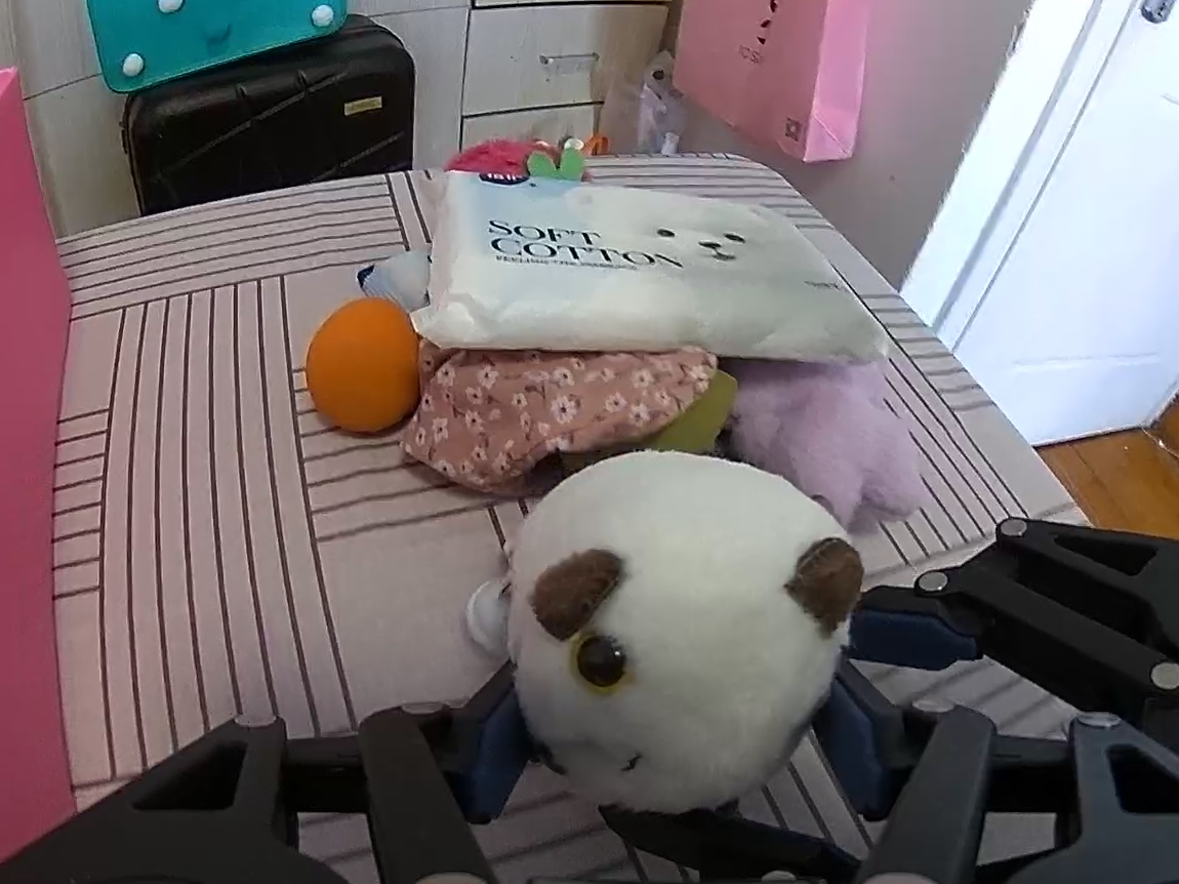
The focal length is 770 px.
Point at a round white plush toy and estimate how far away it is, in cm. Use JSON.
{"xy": [686, 595], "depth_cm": 12.0}
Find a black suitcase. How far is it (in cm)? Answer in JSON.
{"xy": [321, 109], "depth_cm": 71.9}
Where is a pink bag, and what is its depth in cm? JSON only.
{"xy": [771, 30], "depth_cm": 80.5}
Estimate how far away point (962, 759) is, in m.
0.088
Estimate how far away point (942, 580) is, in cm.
17.1
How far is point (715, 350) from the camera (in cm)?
21.5
